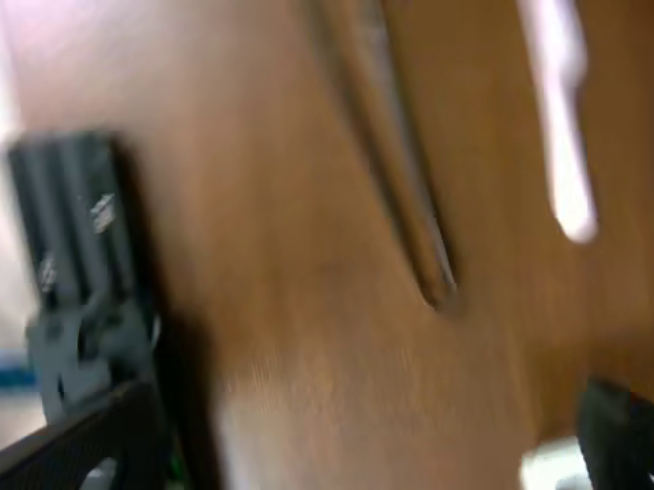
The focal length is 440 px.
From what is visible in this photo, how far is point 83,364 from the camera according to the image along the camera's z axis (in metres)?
0.265

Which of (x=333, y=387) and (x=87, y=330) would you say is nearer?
(x=87, y=330)

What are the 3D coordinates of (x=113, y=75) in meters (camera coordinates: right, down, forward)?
(-0.128, -0.103, 0.280)

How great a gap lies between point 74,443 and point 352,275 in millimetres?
215

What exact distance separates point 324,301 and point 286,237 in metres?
0.047

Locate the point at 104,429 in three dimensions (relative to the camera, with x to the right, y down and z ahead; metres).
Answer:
(-0.039, 0.032, 0.081)

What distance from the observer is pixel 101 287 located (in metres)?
0.265

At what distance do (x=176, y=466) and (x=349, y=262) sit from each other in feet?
0.519

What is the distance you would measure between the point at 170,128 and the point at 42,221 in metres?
0.089

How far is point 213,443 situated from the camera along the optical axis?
29.4 cm

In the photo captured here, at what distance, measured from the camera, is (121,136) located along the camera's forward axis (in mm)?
283

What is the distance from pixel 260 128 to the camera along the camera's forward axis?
27.8cm

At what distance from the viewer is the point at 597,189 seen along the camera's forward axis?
0.875 feet

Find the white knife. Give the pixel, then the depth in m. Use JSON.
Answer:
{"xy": [563, 123], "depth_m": 0.265}

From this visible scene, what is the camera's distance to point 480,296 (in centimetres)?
27.7

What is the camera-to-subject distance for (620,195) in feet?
0.874
